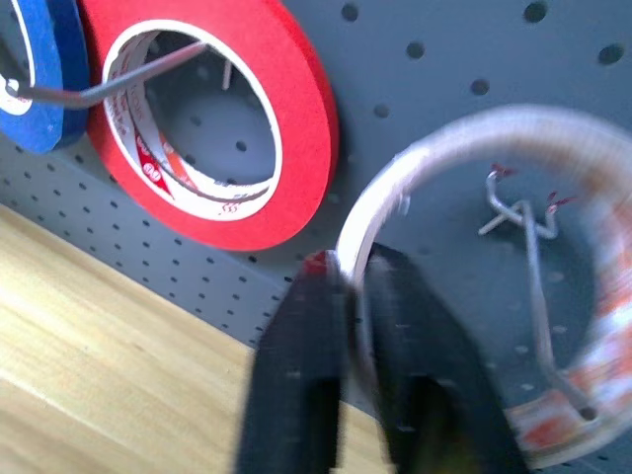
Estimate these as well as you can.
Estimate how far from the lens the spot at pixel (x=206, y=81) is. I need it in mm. 165
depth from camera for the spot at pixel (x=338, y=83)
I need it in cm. 14.2
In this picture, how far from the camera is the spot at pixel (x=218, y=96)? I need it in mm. 168
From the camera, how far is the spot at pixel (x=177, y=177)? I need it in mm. 195
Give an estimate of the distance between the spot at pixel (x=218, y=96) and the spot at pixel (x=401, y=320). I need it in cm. 13.8
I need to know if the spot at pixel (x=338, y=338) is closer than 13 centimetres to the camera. yes
